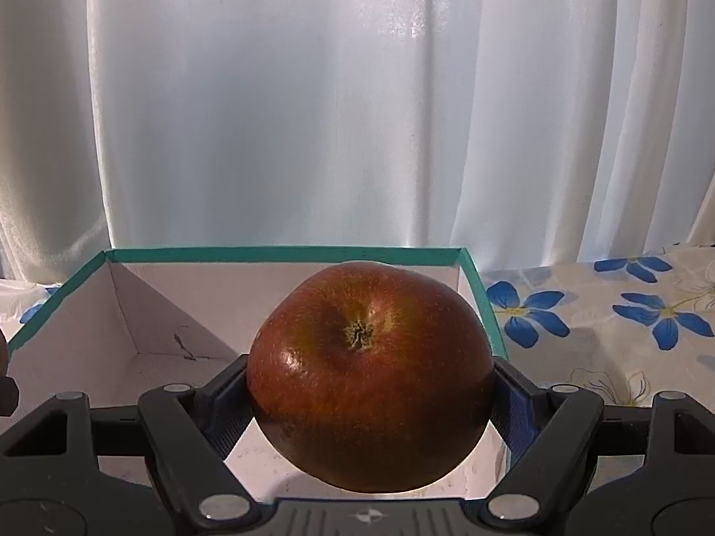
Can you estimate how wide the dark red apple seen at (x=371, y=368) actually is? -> Best guess: 5.9 cm.
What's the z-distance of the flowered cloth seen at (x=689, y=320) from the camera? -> Somewhere near 39.8 cm.
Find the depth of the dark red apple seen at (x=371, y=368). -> Close to 10.1 cm.
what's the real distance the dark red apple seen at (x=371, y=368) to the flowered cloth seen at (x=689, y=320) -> It comes to 43.2 cm.
